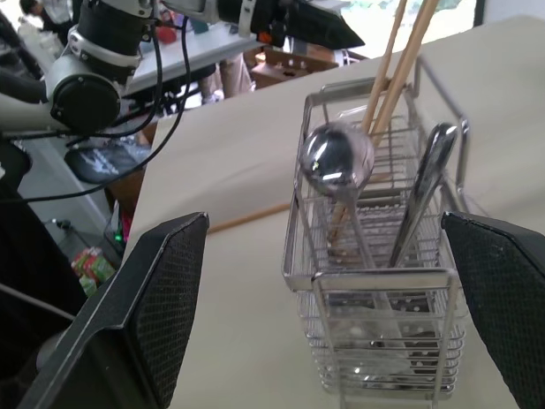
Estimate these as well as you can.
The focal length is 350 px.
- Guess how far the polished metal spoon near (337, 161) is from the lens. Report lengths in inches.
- Estimated at 7.8 inches.
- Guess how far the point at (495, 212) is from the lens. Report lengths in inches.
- Estimated at 12.9 inches.
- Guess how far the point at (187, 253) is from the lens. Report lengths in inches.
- Estimated at 3.3 inches.
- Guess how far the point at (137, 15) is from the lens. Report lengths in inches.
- Estimated at 12.2 inches.
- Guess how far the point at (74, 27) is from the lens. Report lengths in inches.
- Estimated at 13.1 inches.
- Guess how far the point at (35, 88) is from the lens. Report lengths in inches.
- Estimated at 13.4 inches.
